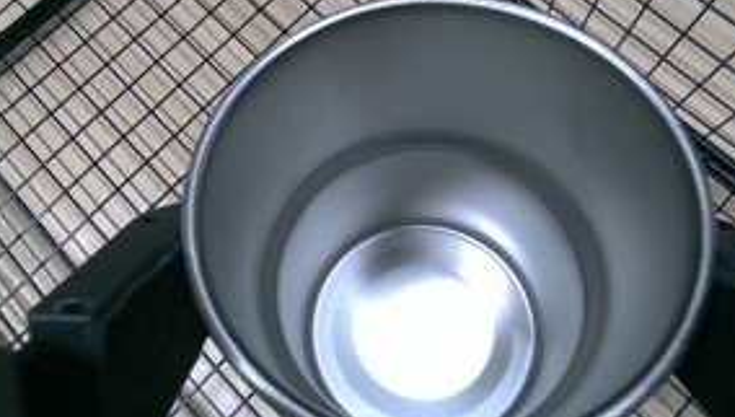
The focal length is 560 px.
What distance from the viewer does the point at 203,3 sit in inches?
7.99

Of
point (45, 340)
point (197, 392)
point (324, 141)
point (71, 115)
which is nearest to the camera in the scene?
point (45, 340)

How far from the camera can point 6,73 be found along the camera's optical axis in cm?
20.2

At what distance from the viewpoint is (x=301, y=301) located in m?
0.119

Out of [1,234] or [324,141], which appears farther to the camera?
[1,234]

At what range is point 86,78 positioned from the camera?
0.649ft

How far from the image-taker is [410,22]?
0.092m

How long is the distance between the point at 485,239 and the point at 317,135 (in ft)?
0.157

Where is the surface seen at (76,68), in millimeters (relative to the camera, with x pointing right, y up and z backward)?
(-105, 50, -200)

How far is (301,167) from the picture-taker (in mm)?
105

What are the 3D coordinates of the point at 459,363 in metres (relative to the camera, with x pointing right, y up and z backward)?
(0.020, -0.034, -0.124)

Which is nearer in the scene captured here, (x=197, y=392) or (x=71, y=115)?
(x=197, y=392)

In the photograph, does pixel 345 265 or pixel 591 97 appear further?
pixel 345 265

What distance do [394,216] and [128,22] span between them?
0.461 ft

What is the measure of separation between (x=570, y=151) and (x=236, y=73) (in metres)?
0.133

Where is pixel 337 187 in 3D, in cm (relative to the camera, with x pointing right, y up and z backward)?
(-0.6, 0.4, -11.6)

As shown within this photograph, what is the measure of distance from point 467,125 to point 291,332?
0.054 m

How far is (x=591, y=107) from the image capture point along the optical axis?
91 millimetres

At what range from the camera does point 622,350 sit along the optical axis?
84 millimetres

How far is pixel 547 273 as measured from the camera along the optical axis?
4.58 inches

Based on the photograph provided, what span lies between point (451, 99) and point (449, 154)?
1.5 cm

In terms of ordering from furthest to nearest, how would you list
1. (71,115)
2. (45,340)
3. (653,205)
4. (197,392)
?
(71,115) > (197,392) > (653,205) > (45,340)

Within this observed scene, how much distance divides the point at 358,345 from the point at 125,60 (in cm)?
14.1
